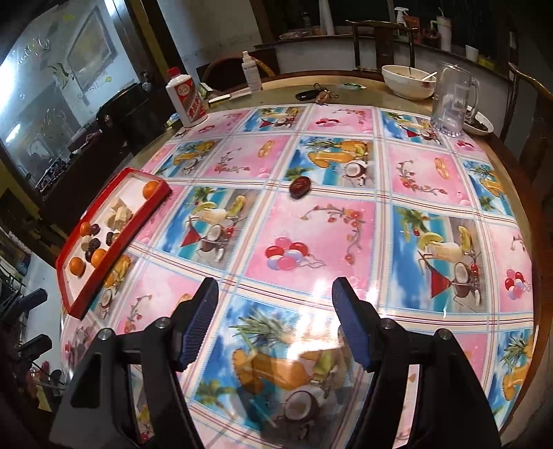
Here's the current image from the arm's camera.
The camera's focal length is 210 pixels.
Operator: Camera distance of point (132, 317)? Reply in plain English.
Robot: The camera is separated from point (132, 317) by 21.1 cm.
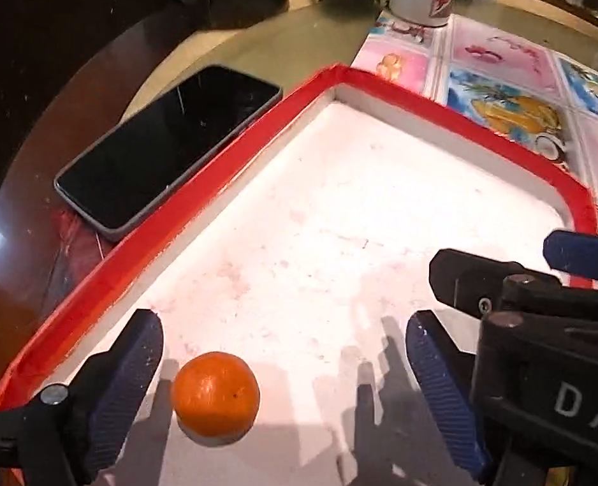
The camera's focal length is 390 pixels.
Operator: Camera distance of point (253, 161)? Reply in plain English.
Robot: The camera is separated from point (253, 161) by 22.1 cm.
